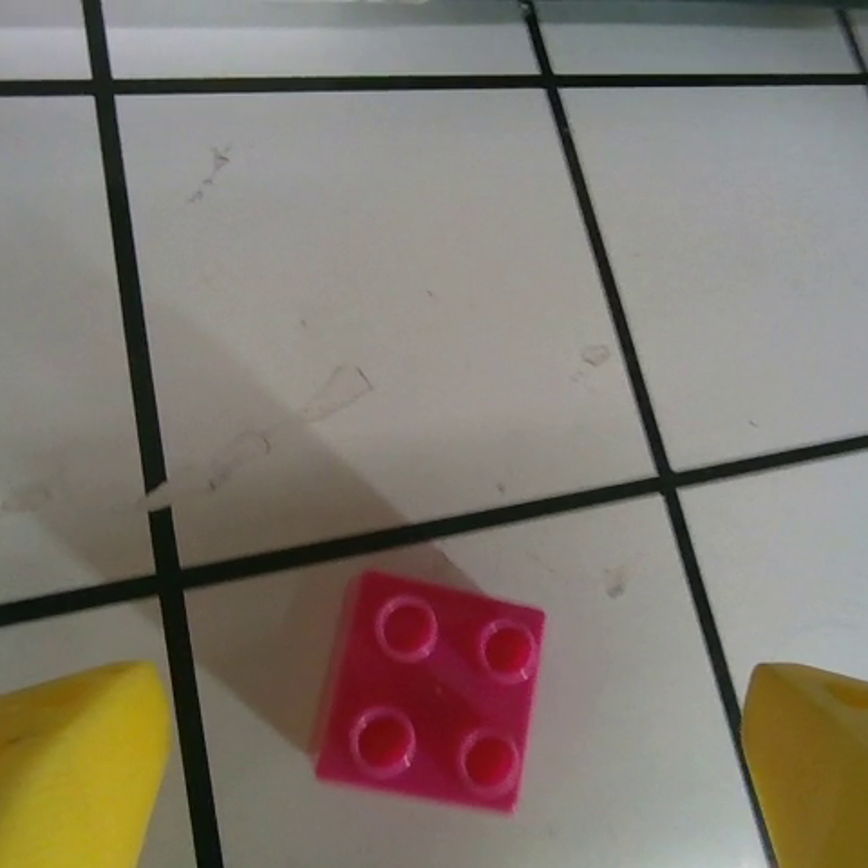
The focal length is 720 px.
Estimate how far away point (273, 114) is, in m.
0.151
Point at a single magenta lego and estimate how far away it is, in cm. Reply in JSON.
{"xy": [433, 693], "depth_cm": 10.8}
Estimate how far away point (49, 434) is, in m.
0.124
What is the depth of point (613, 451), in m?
0.150
